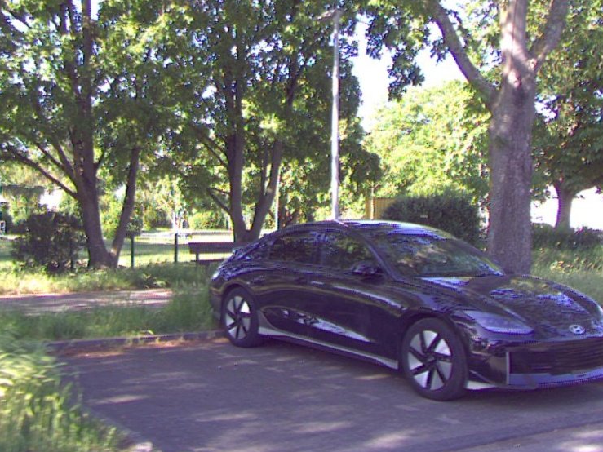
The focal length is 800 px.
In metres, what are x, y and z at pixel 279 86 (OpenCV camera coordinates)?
(-0.57, -3.20, 19.24)

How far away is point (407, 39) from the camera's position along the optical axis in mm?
16857

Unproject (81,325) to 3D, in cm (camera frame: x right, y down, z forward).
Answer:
(-265, 116, 940)

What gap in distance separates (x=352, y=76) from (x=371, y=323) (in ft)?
30.1

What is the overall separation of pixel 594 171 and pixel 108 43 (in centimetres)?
2151

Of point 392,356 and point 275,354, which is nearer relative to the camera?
point 392,356

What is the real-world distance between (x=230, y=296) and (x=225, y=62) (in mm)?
11258

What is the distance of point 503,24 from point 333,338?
5.01 metres

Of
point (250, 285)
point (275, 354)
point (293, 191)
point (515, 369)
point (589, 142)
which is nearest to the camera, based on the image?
point (515, 369)

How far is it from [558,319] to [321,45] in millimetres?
10308

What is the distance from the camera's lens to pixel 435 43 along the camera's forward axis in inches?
447

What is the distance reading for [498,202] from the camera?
439 inches

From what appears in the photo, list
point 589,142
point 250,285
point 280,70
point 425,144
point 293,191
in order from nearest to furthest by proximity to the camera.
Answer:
1. point 250,285
2. point 280,70
3. point 589,142
4. point 293,191
5. point 425,144

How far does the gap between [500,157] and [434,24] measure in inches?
80.5

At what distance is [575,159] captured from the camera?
29369mm

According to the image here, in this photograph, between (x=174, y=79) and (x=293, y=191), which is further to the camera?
(x=293, y=191)

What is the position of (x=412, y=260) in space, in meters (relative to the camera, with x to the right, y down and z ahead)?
(1.02, 0.31, 7.87)

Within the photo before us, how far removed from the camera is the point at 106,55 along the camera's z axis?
13602 millimetres

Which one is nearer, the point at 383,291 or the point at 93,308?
the point at 383,291

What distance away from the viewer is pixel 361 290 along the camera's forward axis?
801cm

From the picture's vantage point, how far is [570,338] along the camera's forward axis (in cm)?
727

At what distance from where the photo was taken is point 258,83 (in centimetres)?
1617

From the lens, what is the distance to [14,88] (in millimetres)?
14286
